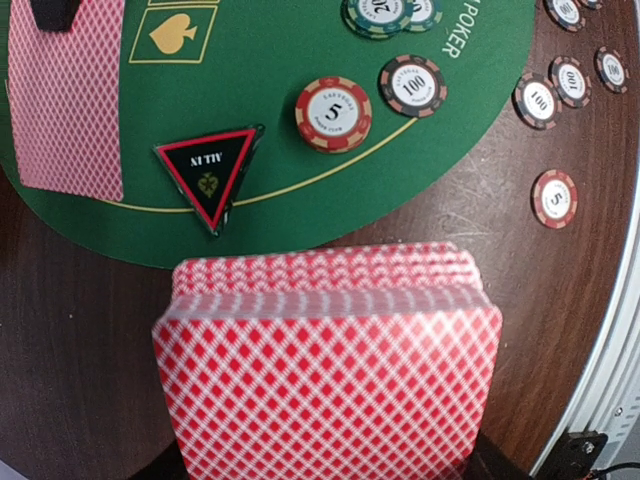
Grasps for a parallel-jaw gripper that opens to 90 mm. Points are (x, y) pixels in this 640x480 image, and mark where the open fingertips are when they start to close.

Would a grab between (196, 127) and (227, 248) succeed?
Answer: Yes

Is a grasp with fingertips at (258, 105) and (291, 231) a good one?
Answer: No

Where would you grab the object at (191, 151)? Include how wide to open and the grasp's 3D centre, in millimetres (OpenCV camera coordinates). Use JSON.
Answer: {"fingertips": [[213, 111], [219, 262]], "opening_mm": 89, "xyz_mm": [-66, -37, 186]}

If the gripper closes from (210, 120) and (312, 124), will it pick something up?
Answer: No

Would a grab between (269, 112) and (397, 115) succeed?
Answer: Yes

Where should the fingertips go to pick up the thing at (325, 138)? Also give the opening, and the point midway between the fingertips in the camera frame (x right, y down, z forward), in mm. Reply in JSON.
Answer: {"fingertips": [[280, 113], [386, 124]], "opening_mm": 60, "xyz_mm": [3, -74, 179]}

